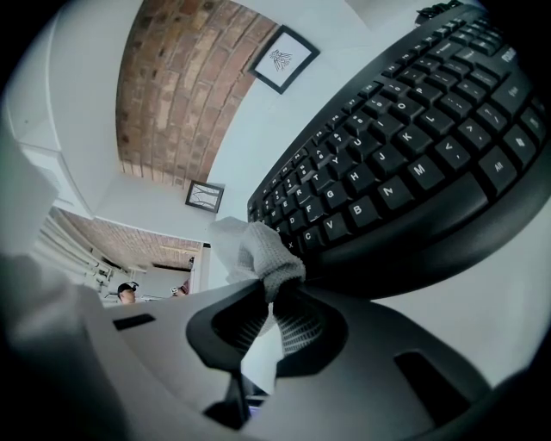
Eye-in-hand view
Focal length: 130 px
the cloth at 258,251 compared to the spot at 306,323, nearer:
The spot at 306,323
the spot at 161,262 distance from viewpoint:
165.7 cm
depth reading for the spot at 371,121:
6.4 cm
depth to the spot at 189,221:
50.0 cm
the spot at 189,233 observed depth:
48.1 cm
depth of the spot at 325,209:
8.8 cm
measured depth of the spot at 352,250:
6.9 cm
